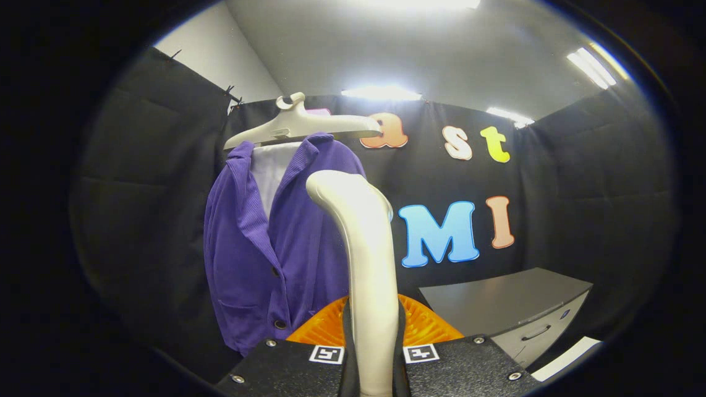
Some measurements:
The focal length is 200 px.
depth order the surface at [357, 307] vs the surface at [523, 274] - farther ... The surface at [523, 274].
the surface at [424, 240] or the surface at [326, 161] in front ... The surface at [326, 161].
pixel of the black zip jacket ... Black zip jacket not visible.
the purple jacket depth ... 0.291 meters.
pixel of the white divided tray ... White divided tray not visible.
